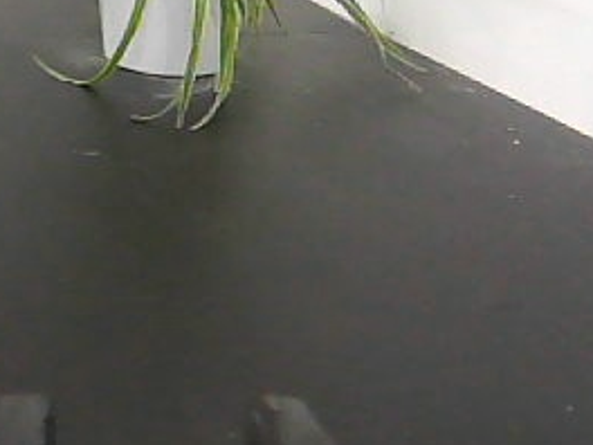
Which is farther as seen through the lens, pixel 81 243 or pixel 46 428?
pixel 81 243

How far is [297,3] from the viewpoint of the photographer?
4.916 ft

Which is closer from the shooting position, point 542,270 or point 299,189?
point 542,270

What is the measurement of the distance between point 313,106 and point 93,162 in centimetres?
28.4

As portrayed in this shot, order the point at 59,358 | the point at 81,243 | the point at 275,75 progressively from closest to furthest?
1. the point at 59,358
2. the point at 81,243
3. the point at 275,75

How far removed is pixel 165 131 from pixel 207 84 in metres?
0.155

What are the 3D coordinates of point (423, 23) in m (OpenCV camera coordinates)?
(0.146, -0.234, 1.330)

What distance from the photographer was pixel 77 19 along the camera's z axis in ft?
4.279

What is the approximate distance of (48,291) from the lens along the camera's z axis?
0.691 meters

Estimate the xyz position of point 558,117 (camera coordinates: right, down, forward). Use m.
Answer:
(0.256, -0.104, 1.146)

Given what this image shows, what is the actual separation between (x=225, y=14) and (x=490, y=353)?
50.5cm

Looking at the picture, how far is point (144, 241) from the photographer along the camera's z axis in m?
0.773

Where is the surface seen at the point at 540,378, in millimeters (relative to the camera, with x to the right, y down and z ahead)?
(142, 92, 684)

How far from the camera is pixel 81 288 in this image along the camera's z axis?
701mm

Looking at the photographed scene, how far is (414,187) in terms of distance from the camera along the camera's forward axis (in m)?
0.935

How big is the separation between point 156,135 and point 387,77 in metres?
0.341

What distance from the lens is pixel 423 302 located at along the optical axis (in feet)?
2.457

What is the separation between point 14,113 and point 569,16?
1.783ft

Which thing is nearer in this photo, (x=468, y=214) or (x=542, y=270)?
(x=542, y=270)

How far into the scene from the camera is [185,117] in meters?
1.022

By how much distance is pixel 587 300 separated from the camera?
2.589 ft

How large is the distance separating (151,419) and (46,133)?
42.9 centimetres

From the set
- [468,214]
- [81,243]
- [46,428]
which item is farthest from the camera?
[468,214]
